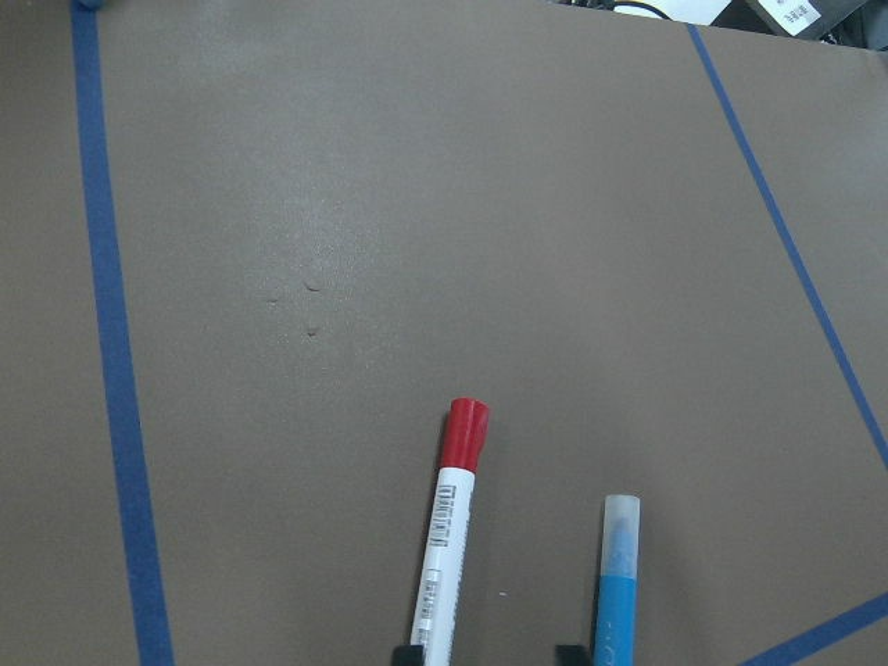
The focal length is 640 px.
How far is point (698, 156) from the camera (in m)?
0.422
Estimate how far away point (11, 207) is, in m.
0.247
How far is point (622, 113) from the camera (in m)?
0.409
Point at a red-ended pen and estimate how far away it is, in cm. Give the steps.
Location: (466, 422)
Endpoints: (429, 528), (466, 534)
Span in pixels = √((466 - 429)² + (534 - 528)²) = 37 px
Real span ≈ 1.5 cm
Distance from the camera = focal length × real span / span in pixels = 640 × 1.5 / 37 = 25.9 cm
